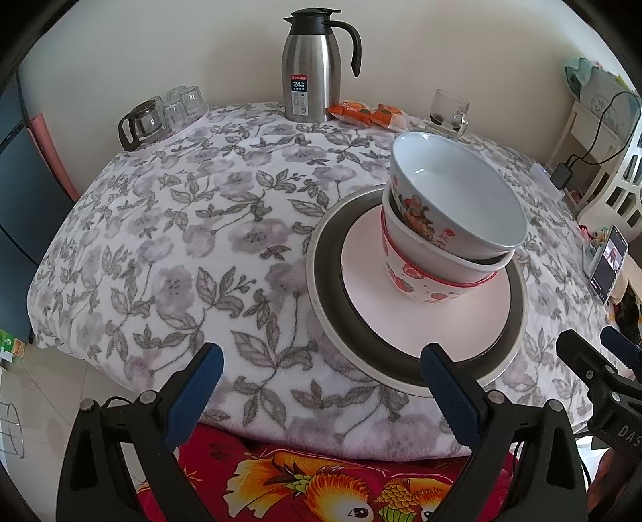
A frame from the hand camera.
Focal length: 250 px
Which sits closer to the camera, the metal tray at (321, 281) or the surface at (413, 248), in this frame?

The surface at (413, 248).

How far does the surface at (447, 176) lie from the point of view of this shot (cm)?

About 17.5 cm.

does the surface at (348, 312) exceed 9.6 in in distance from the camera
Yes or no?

No.

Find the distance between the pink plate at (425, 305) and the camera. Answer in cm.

About 19.8 cm.

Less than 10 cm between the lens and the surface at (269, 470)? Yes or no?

No.

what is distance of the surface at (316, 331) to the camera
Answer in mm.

About 244 mm.

